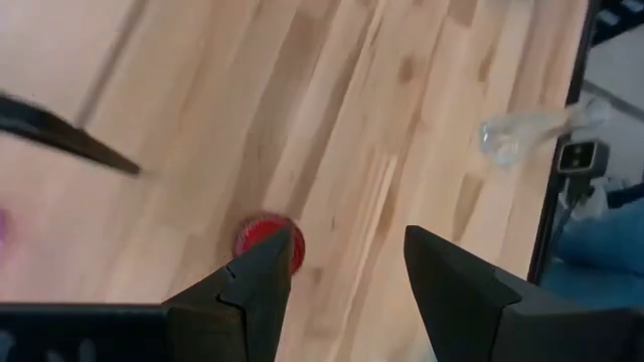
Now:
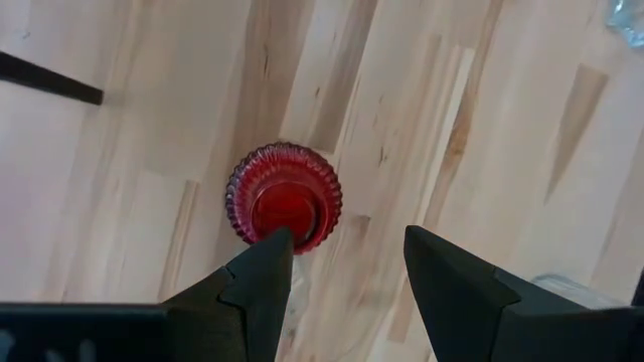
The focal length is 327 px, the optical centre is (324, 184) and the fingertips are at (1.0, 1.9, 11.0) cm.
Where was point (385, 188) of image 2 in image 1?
[335, 248]
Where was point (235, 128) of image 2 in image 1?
[232, 198]
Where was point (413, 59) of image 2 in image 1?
[356, 161]
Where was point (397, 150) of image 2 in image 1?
[344, 222]
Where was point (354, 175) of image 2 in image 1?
[313, 237]
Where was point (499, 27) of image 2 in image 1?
[413, 143]
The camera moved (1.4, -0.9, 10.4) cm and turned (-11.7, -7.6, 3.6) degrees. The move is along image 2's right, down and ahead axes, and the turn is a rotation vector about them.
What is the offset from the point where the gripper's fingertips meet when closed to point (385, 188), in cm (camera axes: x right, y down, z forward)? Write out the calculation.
In image 1: (335, 248)
Lens distortion: small
With the camera's turn undone = (335, 248) rotated by (11.7, 7.6, -3.6) degrees = (380, 179)
Parallax in y = 179 - 188 = -9 px, too small to triangulate
Depth by eye ≈ 25.9 cm
Right of the camera = (x - centre x) · depth / focal length = (385 - 324) · 25.9 / 327 = 4.8 cm
Down from the camera = (y - centre y) · depth / focal length = (188 - 184) · 25.9 / 327 = 0.3 cm
Offset = (right, down, depth) - fingertips = (4.8, 0.3, 25.9) - (1.0, 1.9, 11.0) = (3.8, -1.6, 14.9) cm
Is that point where the fingertips would close? no
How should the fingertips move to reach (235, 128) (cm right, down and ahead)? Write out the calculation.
In image 1: (232, 198)
Lens distortion: small
With the camera's turn undone = (232, 198) rotated by (11.7, 7.6, -3.6) degrees = (276, 136)
Parallax in x = 276 - 235 = 41 px
Pixels from centre = 276 - 324 = -48 px
Depth = (focal length · move right - pixels from centre · move ahead) / parallax = (327 · 1.4 - (-48) · 10.4) / 41 = (457.8 - (-499.2)) / 41 = 957 / 41 = 23.3 cm
Right of the camera = (x - centre x) · depth / focal length = (235 - 324) · 23.3 / 327 = -6.3 cm
Down from the camera = (y - centre y) · depth / focal length = (128 - 184) · 23.3 / 327 = -4.0 cm
Offset = (right, down, depth) - fingertips = (-6.3, -4.0, 23.3) - (1.0, 1.9, 11.0) = (-7.3, -5.9, 12.3) cm
Is that point where the fingertips would close? no
